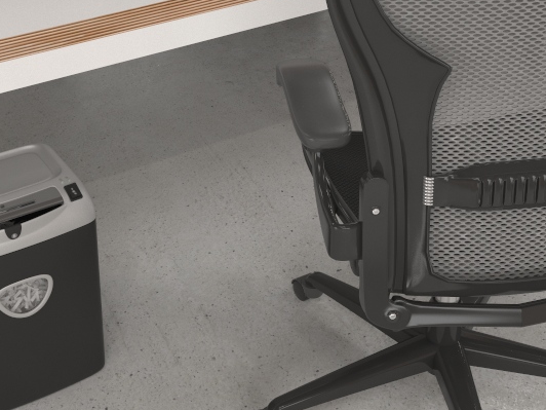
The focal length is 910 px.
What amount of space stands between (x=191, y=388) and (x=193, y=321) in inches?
8.5

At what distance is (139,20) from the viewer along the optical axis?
1.59 meters

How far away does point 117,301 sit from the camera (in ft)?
6.94

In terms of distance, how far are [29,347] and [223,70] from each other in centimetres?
166

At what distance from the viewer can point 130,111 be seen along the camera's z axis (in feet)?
9.65

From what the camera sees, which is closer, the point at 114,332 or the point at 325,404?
the point at 325,404

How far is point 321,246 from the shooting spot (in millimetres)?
2299

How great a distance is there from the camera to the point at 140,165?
8.68 feet

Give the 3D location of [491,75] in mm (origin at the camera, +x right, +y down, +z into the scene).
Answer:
(299, -178, 1266)

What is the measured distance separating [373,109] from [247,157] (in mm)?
1416

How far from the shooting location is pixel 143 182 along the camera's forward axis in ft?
8.42

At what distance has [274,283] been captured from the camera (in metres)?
2.17

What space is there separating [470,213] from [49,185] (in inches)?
30.3

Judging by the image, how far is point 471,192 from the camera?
1327 mm

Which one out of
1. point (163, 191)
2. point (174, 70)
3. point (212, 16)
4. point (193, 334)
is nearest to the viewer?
point (212, 16)

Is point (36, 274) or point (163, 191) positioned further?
point (163, 191)

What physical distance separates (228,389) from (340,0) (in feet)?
3.12

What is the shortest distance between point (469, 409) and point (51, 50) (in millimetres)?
978

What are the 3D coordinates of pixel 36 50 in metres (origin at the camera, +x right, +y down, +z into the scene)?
(-0.40, -0.26, 1.51)

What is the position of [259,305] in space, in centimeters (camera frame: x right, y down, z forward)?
(-3, 23, 210)

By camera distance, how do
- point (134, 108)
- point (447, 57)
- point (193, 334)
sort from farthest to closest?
point (134, 108), point (193, 334), point (447, 57)

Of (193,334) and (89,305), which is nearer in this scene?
(89,305)

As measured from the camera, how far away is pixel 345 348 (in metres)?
1.98
